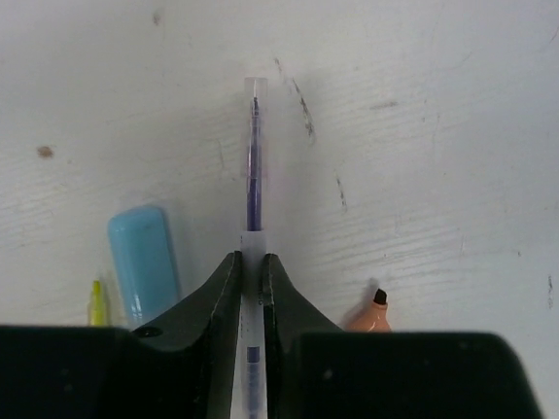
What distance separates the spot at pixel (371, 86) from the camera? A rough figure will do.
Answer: 16 cm from the camera.
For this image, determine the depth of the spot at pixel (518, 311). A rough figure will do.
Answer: Roughly 17 cm from the viewpoint.
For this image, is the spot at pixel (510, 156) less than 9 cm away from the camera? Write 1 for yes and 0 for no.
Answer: 0
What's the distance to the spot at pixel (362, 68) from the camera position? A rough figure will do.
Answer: Around 15 cm.
